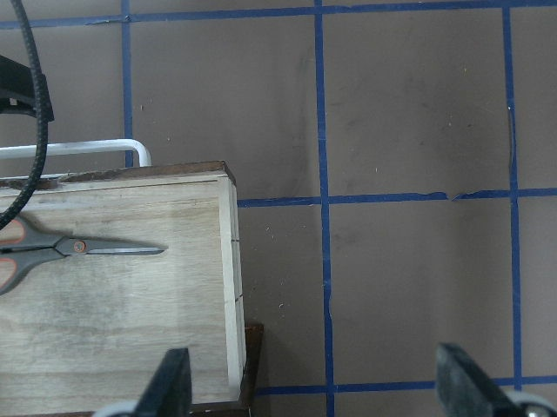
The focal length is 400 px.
In the photo, the scissors at <26, 248> is found to the left of the gripper.
Taken left-right from the claw, the handle at <16, 264> is located 26.9cm left.
From the lens, the handle at <16, 264> is about 38.9cm away.
Counting only the direction the gripper points, the scissors at <26, 248> is ahead of the jaw tips by 22.7cm.
